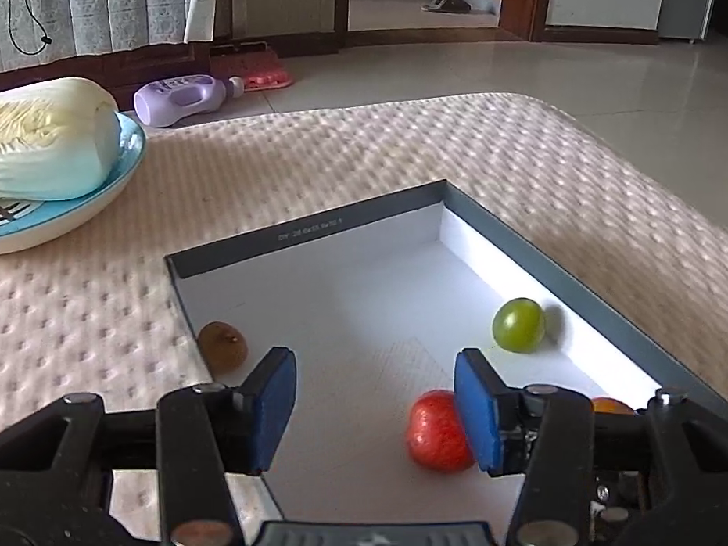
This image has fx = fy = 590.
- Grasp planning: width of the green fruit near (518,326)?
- 2.7 centimeters
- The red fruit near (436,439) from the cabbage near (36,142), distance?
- 30.7 centimeters
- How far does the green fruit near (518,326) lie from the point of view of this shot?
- 27.6 centimeters
